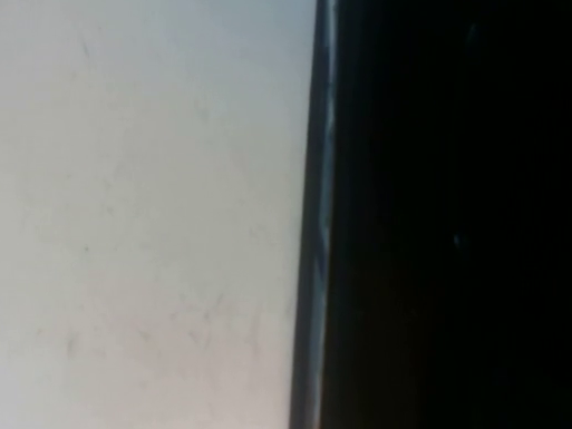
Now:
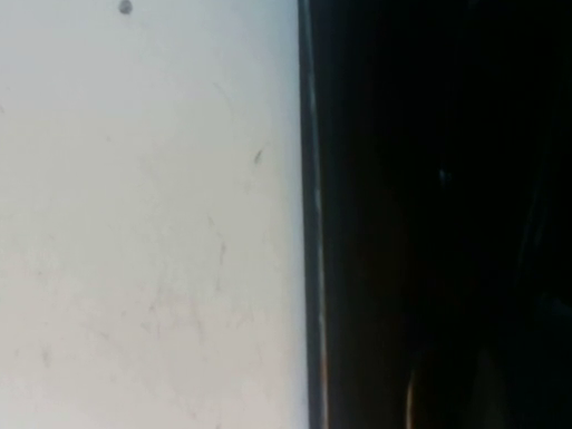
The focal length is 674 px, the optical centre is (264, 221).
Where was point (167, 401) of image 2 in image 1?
[199, 423]
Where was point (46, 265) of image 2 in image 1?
[96, 243]
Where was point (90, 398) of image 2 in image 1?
[112, 401]
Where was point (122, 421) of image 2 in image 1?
out of view
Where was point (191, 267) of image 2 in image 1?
[262, 281]
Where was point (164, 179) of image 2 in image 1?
[256, 176]
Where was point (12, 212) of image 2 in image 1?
[71, 174]
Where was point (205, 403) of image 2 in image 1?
out of view
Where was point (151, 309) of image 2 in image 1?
[205, 317]
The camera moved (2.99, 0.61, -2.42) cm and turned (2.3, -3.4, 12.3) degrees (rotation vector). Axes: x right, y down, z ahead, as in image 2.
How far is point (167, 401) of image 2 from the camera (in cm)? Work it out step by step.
In image 1: (199, 423)
Lens distortion: small
Corrected for the turn = (199, 423) rotated by (-2.3, 3.4, -12.3) degrees = (286, 457)
Parallax in x = 286 - 167 = 119 px
Pixels from centre = 286 - 264 = 22 px
Depth = (focal length · move right - pixels from centre · move ahead) / parallax = (674 · 2.99 - 22 · (-2.42)) / 119 = (2015.26 - (-53.24)) / 119 = 2068.5 / 119 = 17.4 cm
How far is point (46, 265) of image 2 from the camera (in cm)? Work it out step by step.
In image 1: (96, 243)
Lens distortion: small
Corrected for the turn = (96, 243) rotated by (-2.3, 3.4, -12.3) degrees = (148, 300)
Parallax in x = 148 - 46 = 102 px
Pixels from centre = 148 - 264 = -116 px
Depth = (focal length · move right - pixels from centre · move ahead) / parallax = (674 · 2.99 - (-116) · (-2.42)) / 102 = (2015.26 - 280.72) / 102 = 1734.54 / 102 = 17.0 cm
